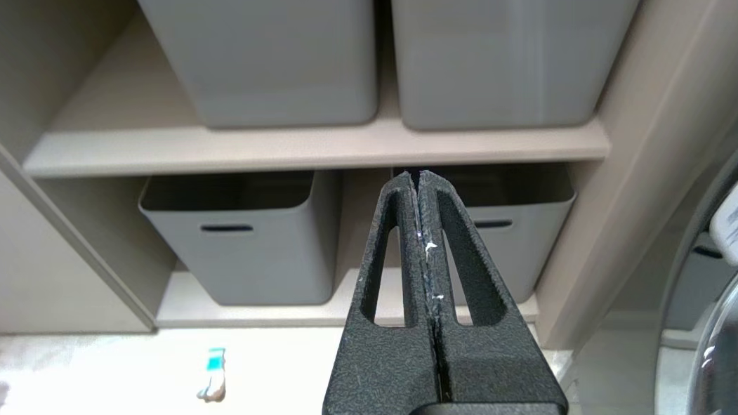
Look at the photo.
how far the grey tubs at pixel (236, 235) from the spot at pixel (670, 3)
a: 595 mm
b: 363 mm
a
What's the distance from my viewpoint to the spot at pixel (508, 26)?
a: 436 mm
b: 267 mm
c: 713 mm
d: 1166 mm
a
For the grey tubs at pixel (236, 235) and the spot at pixel (196, 38), how much farther from the camera is the first?
a: 292 mm
b: 583 mm
c: 412 mm
d: 206 mm
d
Tell me how far into the scene the spot at pixel (605, 31) sits, measured from the camera.
a: 439 mm
b: 950 mm
a
Estimate the distance from the camera to the spot at pixel (350, 17).
a: 231 mm
b: 60 mm
c: 117 mm
d: 456 mm
d
For the log: distance between the spot at pixel (350, 17) and the spot at pixel (508, 26)?
a: 156 mm
b: 89 mm
c: 274 mm
d: 51 mm
a
I'm trying to tell which is farther from the camera, the spot at pixel (548, 338) or the spot at pixel (577, 364).
a: the spot at pixel (577, 364)
b: the spot at pixel (548, 338)
b
